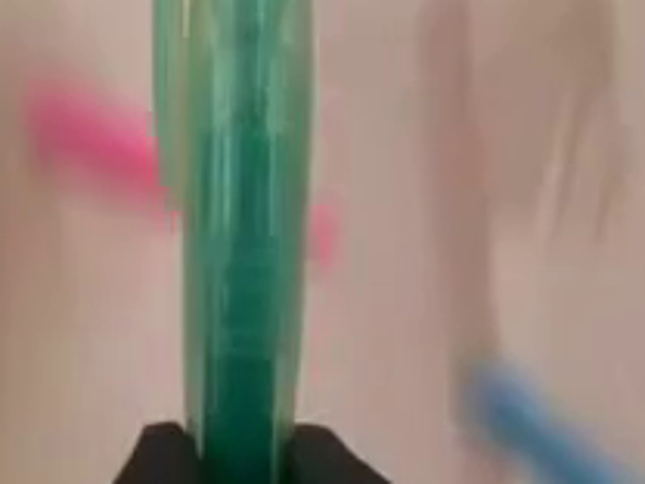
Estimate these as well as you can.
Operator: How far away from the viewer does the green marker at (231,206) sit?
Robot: Around 96 mm.
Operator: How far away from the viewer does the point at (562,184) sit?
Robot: Around 297 mm.
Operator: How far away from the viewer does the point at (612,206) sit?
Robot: Around 298 mm.
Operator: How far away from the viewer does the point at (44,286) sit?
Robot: Around 247 mm.
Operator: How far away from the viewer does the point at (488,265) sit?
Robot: Around 281 mm.
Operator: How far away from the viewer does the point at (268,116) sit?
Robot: Around 96 mm.
